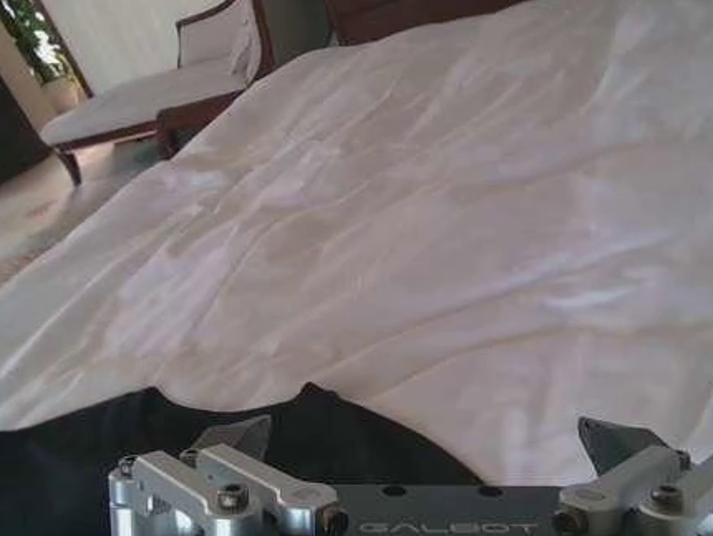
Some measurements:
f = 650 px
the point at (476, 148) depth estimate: 82.8 cm
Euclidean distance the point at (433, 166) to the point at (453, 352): 36.2 cm
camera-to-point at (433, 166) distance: 83.1 cm
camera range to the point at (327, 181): 90.0 cm
